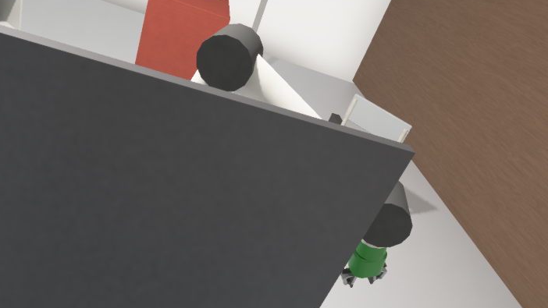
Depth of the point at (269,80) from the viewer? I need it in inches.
29.4 inches
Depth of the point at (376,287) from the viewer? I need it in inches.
101.0 inches
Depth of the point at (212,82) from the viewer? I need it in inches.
29.3 inches
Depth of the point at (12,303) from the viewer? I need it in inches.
25.5 inches
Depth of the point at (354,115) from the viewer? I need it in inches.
110.6 inches
